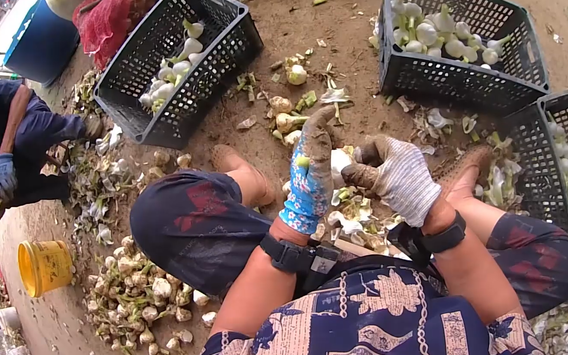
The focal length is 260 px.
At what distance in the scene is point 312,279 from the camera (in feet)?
1.09

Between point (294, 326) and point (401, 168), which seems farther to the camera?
point (401, 168)

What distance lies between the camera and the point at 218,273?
32.1 cm

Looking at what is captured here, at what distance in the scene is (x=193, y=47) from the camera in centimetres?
71.1

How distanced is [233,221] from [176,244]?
0.09 m

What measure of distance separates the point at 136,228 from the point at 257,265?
16.7 centimetres

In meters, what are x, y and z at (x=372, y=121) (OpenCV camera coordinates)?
(0.236, -0.155, 0.676)

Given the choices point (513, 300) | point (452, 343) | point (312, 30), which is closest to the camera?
point (452, 343)

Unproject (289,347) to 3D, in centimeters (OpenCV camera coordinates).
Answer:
(0.2, 15.2, 20.2)

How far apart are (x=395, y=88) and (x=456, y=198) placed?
1.096 ft

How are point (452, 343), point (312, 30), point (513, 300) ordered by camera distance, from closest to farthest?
1. point (452, 343)
2. point (513, 300)
3. point (312, 30)

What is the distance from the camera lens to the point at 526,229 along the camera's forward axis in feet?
1.16

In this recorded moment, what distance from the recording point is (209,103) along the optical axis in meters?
0.77

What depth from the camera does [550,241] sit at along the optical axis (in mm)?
292

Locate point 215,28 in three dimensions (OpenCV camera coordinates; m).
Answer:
(-0.237, -0.497, 0.757)

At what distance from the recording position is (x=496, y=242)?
41.2cm

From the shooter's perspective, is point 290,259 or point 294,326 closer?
point 294,326

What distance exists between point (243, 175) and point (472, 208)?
21.38 inches

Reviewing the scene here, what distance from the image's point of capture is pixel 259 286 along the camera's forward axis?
0.31m

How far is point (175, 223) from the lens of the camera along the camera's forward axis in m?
0.30

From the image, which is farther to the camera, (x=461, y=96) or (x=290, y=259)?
(x=461, y=96)

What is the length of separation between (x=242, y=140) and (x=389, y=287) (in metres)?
0.59

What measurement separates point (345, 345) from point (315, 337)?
29mm
